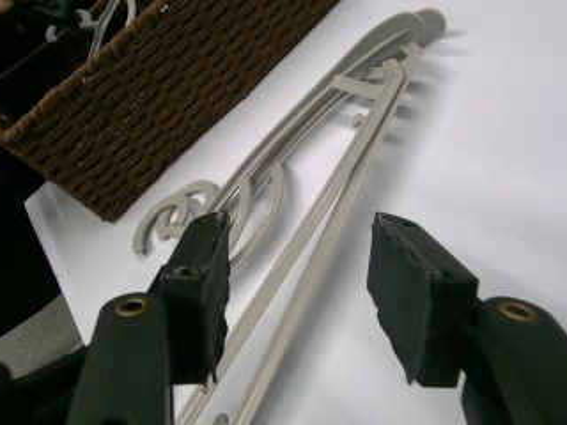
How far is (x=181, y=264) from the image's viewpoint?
7.8 cm

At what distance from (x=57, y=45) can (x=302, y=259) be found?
0.466 meters

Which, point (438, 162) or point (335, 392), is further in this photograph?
point (438, 162)

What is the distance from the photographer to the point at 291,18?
40.3 cm

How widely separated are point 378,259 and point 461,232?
133 mm

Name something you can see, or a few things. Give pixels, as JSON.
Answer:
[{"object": "grey hangers", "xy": [337, 183]}]

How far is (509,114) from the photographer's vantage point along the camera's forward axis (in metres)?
0.245

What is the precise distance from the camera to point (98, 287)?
331 mm

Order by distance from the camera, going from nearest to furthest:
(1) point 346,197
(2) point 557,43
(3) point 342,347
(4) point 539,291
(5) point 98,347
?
(5) point 98,347 → (4) point 539,291 → (3) point 342,347 → (1) point 346,197 → (2) point 557,43

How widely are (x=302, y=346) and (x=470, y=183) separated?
135 mm

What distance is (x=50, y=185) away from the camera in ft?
1.647

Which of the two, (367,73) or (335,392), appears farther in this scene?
(367,73)

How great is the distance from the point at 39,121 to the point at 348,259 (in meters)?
0.266

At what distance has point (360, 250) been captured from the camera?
0.776 ft

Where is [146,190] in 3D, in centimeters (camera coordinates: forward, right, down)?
(38.6, -14.0, -2.3)

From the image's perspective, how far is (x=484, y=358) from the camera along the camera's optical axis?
6.6 centimetres

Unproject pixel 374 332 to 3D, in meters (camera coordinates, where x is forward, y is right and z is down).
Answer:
(0.205, 0.048, 0.063)

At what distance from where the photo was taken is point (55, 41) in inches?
19.16
